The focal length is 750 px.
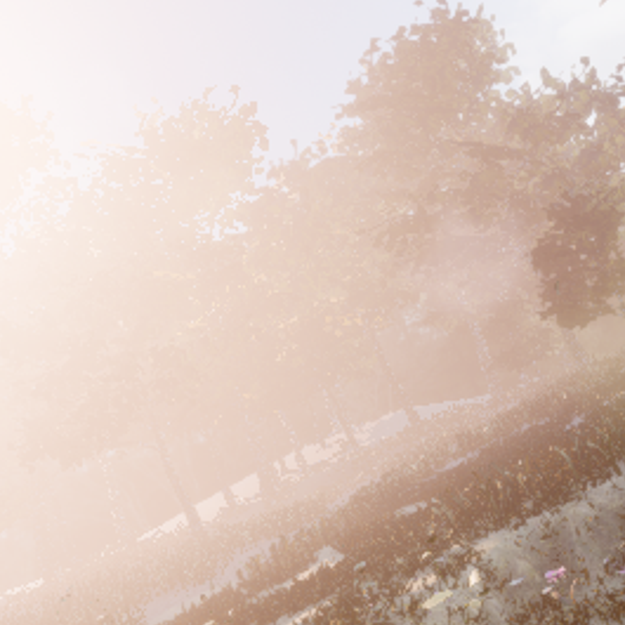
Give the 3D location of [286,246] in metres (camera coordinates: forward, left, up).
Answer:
(64.63, 2.21, 6.04)

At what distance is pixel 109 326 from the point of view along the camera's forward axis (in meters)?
56.8

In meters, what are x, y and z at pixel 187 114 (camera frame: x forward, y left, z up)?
(72.11, 12.21, 19.70)

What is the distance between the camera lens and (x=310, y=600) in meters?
19.6

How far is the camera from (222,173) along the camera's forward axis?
68.6m

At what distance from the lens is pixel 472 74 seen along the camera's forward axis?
48.4m

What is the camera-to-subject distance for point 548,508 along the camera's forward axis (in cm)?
1678

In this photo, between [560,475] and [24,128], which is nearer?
[560,475]

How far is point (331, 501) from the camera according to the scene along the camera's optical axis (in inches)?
2185

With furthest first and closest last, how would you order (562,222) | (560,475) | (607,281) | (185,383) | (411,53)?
(185,383)
(411,53)
(562,222)
(607,281)
(560,475)

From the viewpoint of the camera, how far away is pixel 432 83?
165 feet

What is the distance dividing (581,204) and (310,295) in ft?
105

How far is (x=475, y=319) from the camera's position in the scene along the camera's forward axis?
2902 inches

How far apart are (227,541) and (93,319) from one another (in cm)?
1739

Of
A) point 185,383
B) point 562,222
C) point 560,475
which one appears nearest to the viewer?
point 560,475

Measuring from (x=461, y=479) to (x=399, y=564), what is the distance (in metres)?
8.38

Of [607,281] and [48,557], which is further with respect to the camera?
[48,557]

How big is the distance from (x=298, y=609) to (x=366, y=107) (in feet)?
127

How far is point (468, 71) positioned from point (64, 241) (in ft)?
118

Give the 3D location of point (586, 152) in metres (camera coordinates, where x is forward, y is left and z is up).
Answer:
(47.09, -17.46, 10.45)

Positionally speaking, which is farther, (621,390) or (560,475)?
(621,390)

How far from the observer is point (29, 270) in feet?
237

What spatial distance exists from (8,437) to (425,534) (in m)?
61.9
